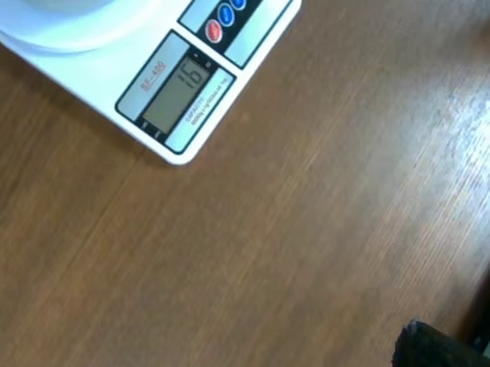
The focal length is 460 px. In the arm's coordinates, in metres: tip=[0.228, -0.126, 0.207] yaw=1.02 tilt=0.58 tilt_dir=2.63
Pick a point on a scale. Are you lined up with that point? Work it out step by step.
Scale: pixel (157, 56)
Spot straight below the gripper: (197, 269)
Error right in the picture ≈ -0.028 m
Error up in the picture ≈ 0.143 m
Picture right, in the arm's axes = (cos(yaw), sin(yaw)) = (cos(1.02), sin(1.02)) = (0.523, 0.852)
Picture up, in the arm's axes = (-sin(yaw), cos(yaw)) = (-0.852, 0.523)
Move = error right · picture right + error up · picture up = -0.028 · (0.523, 0.852) + 0.143 · (-0.852, 0.523) = (-0.136, 0.051) m
New position = tip + move = (0.228, -0.126) + (-0.136, 0.051) = (0.092, -0.075) m
Distance to move = √((-0.136)² + 0.051²) = 0.145 m
Lined up (within 0.02 m)? 0.145 ≥ 0.02, so no
